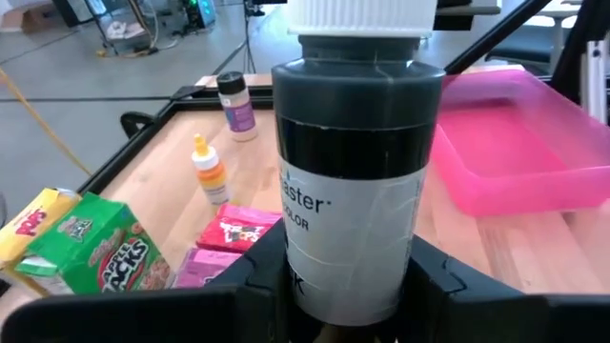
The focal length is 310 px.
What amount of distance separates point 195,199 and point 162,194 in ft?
0.187

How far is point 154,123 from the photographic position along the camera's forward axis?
0.594 meters

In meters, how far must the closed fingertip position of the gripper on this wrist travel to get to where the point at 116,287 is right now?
0.246

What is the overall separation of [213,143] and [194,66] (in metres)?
3.286

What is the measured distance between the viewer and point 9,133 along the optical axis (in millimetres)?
2643

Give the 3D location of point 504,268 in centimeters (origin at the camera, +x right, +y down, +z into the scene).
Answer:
(19.7, 9.4, 30.6)

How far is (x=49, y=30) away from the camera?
16.831ft

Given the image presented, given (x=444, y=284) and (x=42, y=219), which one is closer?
(x=444, y=284)

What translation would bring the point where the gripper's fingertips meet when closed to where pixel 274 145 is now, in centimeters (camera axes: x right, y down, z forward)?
(-6.5, -6.9, 41.0)

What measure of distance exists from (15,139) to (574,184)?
353.3cm

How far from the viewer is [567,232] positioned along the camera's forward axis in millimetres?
328

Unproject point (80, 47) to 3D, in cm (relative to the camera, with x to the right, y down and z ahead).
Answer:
(-340.1, -191.1, 456.9)

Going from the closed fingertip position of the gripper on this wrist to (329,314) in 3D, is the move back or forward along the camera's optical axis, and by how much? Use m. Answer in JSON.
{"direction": "back", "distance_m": 0.039}

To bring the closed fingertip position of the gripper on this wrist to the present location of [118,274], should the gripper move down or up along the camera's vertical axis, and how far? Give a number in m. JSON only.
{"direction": "down", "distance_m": 0.068}

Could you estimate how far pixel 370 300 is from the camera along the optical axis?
0.225 feet

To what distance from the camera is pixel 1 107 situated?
309.2 centimetres

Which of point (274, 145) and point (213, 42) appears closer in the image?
point (274, 145)

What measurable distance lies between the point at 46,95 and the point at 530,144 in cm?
426.9

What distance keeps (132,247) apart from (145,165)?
10.82 inches

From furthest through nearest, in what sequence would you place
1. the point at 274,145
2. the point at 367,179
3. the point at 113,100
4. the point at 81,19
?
the point at 81,19, the point at 113,100, the point at 274,145, the point at 367,179

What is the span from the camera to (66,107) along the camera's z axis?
9.682 ft

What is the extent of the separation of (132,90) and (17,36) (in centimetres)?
376.6

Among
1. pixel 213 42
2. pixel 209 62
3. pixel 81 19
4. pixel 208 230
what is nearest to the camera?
pixel 208 230

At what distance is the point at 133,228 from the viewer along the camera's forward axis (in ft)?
0.920

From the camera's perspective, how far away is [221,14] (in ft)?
16.634

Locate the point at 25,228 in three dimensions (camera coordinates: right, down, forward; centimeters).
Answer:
(-22.5, 4.3, 24.4)
